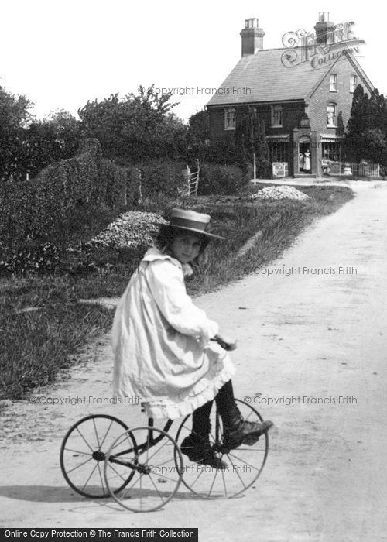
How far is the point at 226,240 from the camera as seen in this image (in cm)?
1819

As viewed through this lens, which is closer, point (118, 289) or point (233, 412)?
point (233, 412)

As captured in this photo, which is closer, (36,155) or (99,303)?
(99,303)

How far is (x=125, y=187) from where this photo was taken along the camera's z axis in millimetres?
27047

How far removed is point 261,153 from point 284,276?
106 feet

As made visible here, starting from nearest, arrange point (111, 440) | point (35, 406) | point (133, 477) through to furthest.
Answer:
point (133, 477)
point (111, 440)
point (35, 406)

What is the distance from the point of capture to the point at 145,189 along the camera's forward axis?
2945cm

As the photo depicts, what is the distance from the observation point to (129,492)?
17.5 feet

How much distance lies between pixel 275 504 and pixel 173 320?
4.35 feet

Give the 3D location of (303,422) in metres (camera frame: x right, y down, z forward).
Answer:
(0.93, 1.27, 7.08)

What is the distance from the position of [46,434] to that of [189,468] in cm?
153

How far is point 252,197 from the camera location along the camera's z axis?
91.4 feet

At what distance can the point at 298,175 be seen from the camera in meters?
51.1

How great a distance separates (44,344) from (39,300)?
3153mm

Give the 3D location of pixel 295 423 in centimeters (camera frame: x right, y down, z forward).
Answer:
(85, 127, 705)

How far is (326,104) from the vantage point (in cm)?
5347

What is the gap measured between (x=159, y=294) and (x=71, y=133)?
24547mm

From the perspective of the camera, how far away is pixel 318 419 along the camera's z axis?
7.19 m

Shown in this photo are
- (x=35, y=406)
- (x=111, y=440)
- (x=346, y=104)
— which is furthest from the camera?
(x=346, y=104)

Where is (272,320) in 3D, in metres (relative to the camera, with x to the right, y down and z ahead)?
(1.09, 0.68, 11.67)

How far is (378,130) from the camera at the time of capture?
51.5 meters

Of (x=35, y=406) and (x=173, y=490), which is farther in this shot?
(x=35, y=406)

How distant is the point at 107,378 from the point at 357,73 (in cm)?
5083
